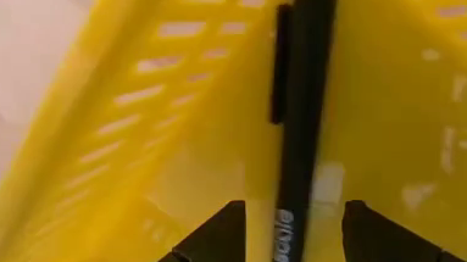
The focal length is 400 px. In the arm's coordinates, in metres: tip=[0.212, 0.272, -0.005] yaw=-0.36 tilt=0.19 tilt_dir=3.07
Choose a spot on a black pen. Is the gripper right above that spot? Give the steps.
Black pen: at (299, 121)
Going straight down, the gripper lands at: (299, 216)
Offset right in the image ≈ -0.002 m
Offset up in the image ≈ 0.027 m
Image right, in the arm's axes = (cos(yaw), sin(yaw)) = (cos(-0.36), sin(-0.36)) = (0.936, -0.352)
Image up, in the arm's axes = (-sin(yaw), cos(yaw)) = (0.352, 0.936)
Move = offset right × image right + offset up × image up = -0.002 × (0.936, -0.352) + 0.027 × (0.352, 0.936) = (0.008, 0.026) m
Target = tip + move = (0.212, 0.272) + (0.008, 0.026) = (0.220, 0.298) m
Distance to move = √(0.008² + 0.026²) = 0.027 m
Lined up (within 0.02 m)? 0.027 ≥ 0.02, so no
